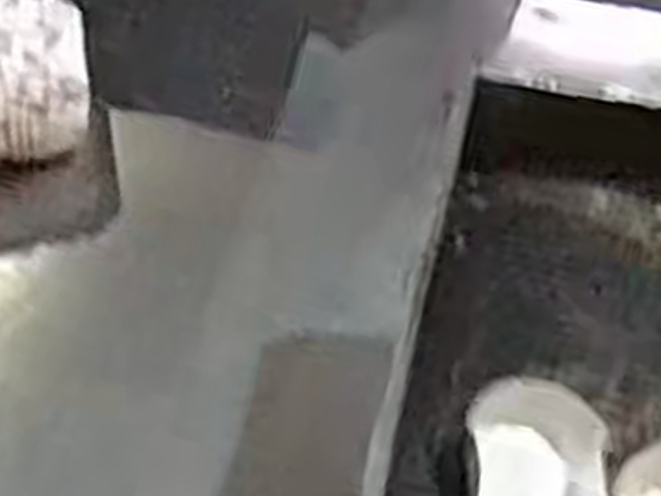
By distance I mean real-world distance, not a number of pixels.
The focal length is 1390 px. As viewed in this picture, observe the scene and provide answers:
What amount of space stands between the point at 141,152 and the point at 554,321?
393mm

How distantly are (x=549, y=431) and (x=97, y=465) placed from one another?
0.972ft

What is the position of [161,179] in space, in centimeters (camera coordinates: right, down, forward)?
(-12.2, -4.9, 100.2)

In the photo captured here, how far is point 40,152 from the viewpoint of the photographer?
3.263 feet

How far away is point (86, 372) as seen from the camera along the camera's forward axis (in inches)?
34.33

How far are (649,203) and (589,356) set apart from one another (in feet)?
0.40

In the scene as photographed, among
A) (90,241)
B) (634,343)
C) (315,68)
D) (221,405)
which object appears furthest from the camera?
(315,68)

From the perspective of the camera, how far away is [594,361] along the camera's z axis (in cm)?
73.8

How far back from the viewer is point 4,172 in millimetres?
1006

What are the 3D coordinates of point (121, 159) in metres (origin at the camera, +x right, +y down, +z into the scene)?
(-0.154, -0.065, 1.021)

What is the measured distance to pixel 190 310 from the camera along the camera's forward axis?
905 millimetres

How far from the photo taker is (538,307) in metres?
0.75

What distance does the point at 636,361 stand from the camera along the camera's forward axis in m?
0.74

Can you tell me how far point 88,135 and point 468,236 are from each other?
359 millimetres

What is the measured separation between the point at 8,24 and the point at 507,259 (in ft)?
1.53

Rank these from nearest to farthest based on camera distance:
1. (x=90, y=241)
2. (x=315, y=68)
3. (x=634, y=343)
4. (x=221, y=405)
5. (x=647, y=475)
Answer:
(x=647, y=475) → (x=634, y=343) → (x=221, y=405) → (x=90, y=241) → (x=315, y=68)

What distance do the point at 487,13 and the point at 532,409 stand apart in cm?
64.6

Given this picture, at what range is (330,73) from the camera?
1125 millimetres

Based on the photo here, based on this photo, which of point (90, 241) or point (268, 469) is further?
point (90, 241)

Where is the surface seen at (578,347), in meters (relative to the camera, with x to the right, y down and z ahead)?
(0.129, 0.052, 0.741)

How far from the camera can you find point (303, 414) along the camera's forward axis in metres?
0.82

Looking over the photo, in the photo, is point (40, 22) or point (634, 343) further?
point (40, 22)

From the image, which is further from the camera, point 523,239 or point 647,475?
point 523,239
